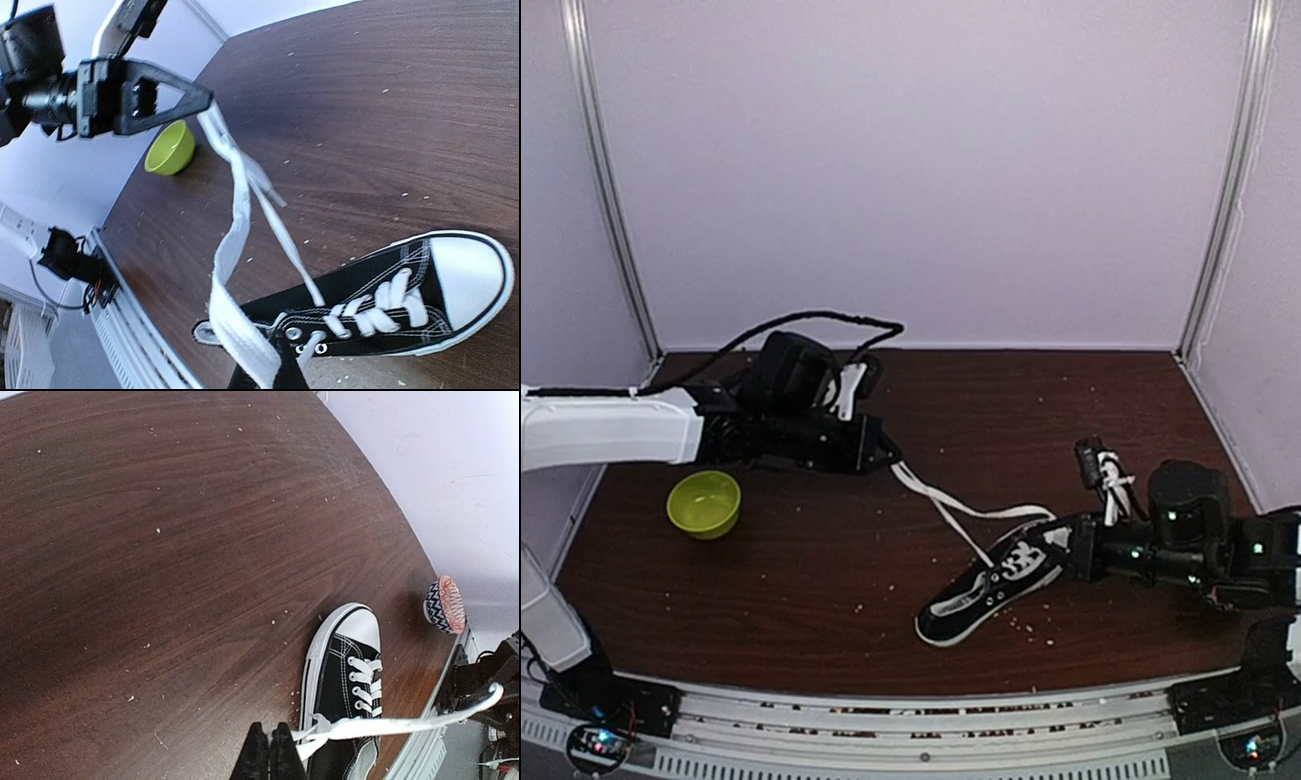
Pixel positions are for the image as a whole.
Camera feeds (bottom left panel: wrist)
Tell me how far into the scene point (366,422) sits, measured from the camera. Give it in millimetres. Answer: 549 mm
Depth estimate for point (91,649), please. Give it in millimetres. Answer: 190 mm
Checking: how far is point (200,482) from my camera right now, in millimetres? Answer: 295 mm
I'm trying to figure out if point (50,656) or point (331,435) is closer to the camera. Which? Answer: point (50,656)
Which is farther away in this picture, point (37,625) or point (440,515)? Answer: point (440,515)
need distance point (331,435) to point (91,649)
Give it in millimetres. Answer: 566 mm
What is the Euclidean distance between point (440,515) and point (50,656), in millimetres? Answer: 726 mm
